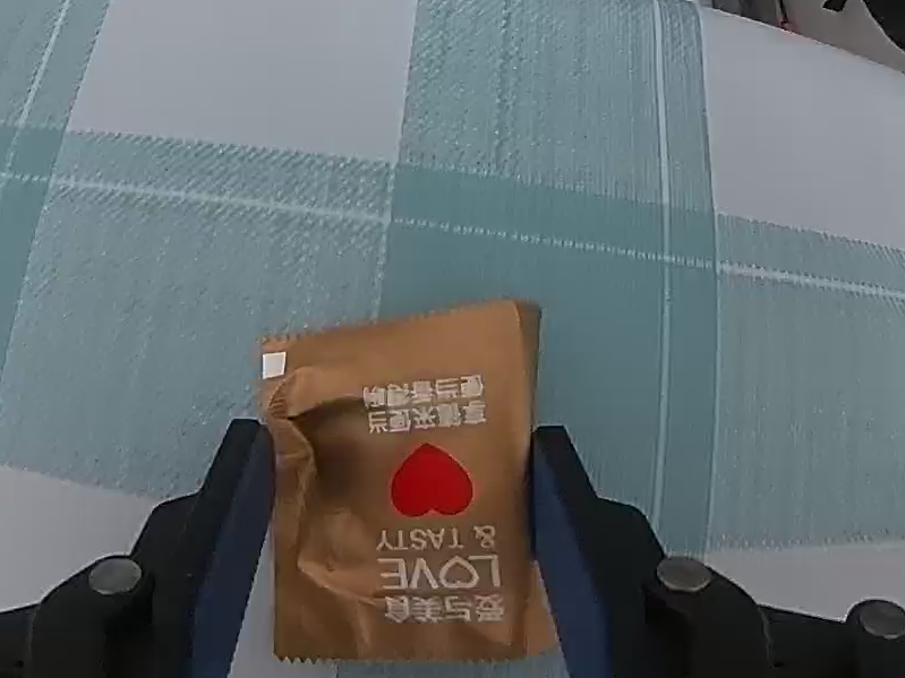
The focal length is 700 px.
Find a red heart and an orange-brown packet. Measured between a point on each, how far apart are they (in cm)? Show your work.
Red heart: pixel (428, 483), depth: about 11.8 cm
Orange-brown packet: pixel (403, 428), depth: about 12.1 cm
Difference across the image: about 1.0 cm
Depth difference = 12.1 - 11.8 = 0.3 cm
Distance = sqrt(difference across the image^2 + depth difference^2) = sqrt(1.0^2 + 0.3^2) = 1.0 cm
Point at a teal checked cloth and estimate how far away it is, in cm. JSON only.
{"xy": [844, 331], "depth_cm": 13.9}
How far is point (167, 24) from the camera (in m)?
0.15
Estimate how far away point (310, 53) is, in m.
0.15
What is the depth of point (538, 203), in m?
0.14
